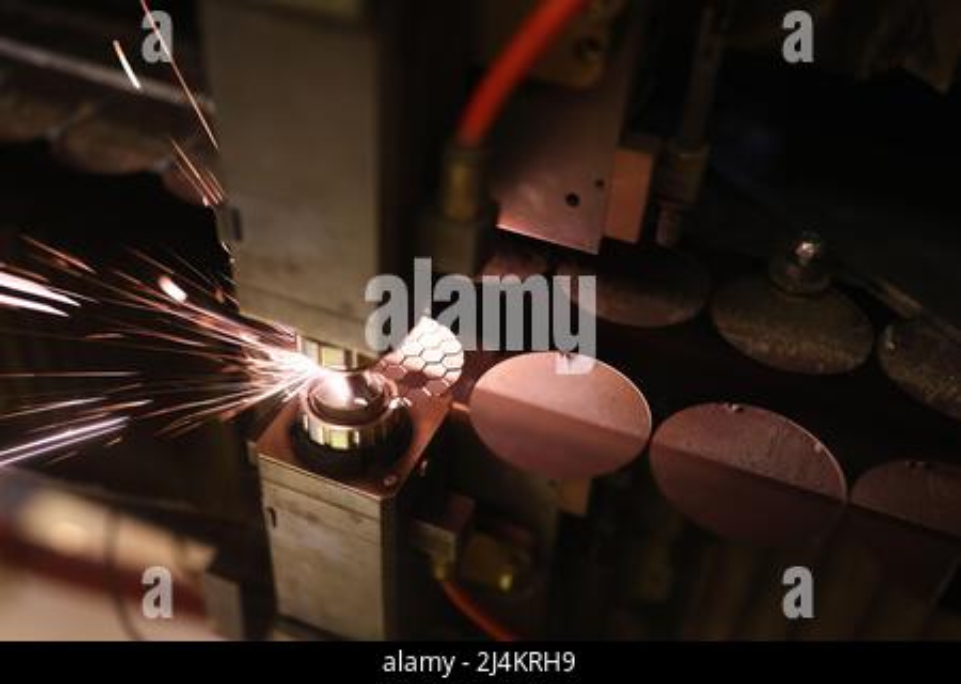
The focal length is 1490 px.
The width of the textured metal knob at pixel (351, 409) is 5.1 centimetres.
The overall length of the round metal plate at pixel (748, 475) works out to 10.5 centimetres.
Tip to tip, the copper-colored disc at pixel (560, 417) measures about 9.7 centimetres.
